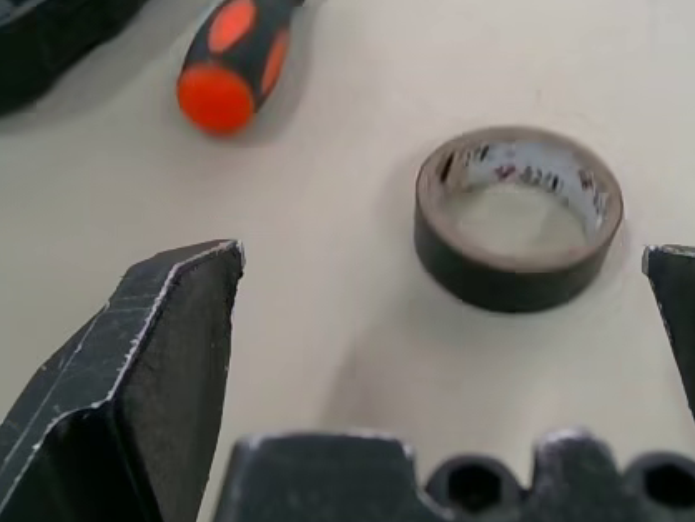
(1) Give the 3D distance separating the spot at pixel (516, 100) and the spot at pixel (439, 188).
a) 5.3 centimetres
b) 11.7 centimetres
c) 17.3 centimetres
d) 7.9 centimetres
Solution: a
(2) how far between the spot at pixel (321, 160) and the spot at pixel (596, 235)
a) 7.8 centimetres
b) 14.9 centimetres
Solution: a
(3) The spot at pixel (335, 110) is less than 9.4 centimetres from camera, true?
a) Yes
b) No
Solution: b
